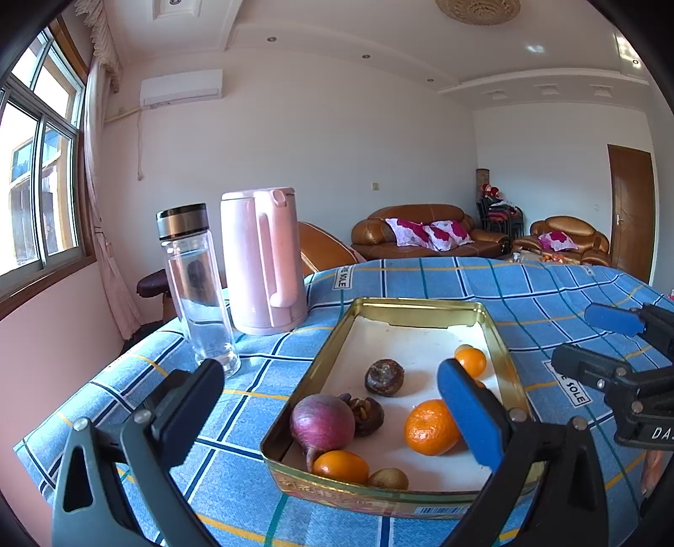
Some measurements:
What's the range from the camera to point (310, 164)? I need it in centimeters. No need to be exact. 246 cm
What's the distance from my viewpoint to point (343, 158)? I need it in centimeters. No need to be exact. 261 cm
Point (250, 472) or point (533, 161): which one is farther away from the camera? point (533, 161)
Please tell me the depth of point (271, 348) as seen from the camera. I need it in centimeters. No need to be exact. 36 cm
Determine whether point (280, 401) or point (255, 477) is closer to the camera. point (255, 477)
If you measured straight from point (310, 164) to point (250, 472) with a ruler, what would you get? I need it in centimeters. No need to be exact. 271 cm
